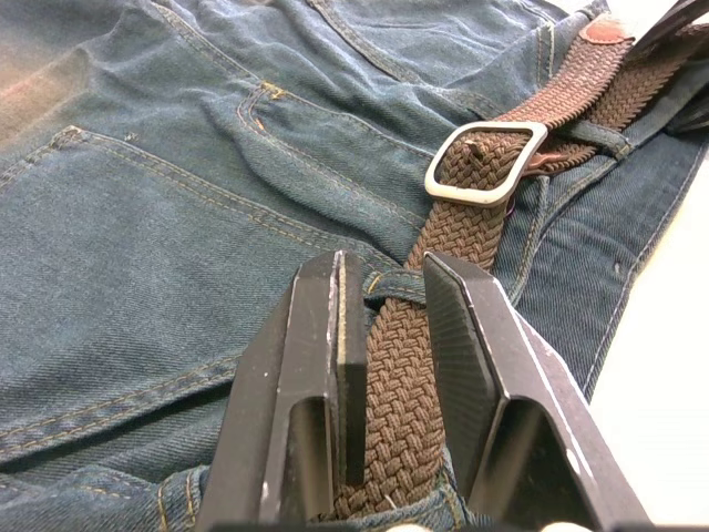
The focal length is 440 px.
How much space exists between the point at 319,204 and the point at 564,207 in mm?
110

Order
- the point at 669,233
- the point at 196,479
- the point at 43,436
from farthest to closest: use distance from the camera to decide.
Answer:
the point at 669,233
the point at 43,436
the point at 196,479

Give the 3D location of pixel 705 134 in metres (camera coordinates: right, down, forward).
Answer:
(0.189, -0.070, 0.231)

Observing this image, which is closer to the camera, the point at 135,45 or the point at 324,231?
the point at 324,231

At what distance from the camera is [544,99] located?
22.8cm

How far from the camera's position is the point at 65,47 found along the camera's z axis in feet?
0.925

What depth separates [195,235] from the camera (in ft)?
0.647

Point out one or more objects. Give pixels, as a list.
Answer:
- braided belt (415, 367)

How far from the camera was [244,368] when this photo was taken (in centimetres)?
6.6

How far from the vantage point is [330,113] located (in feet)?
0.779

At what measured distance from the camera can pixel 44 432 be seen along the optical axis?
141 mm

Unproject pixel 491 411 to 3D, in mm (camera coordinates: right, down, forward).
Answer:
(19, 21, 62)

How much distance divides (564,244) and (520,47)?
0.156m

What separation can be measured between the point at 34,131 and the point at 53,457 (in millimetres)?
188

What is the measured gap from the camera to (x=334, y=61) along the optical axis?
0.269m

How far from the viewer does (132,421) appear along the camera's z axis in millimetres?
144

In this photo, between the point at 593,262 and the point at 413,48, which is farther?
the point at 413,48
